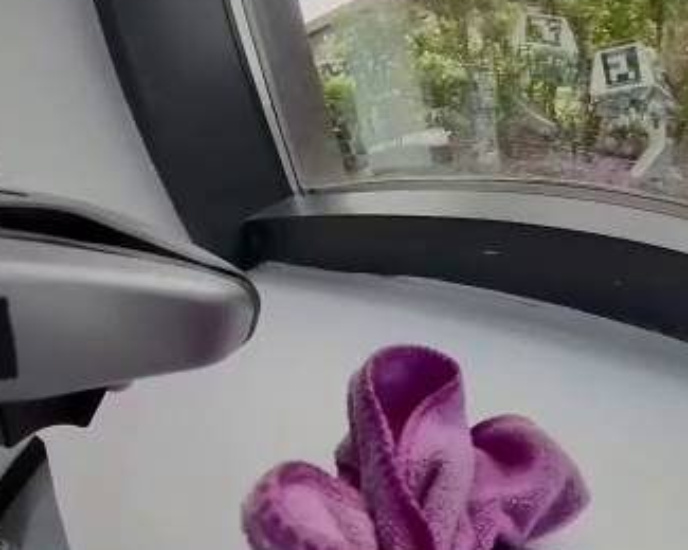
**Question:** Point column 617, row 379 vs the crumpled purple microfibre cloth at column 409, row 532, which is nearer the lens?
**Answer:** The crumpled purple microfibre cloth at column 409, row 532

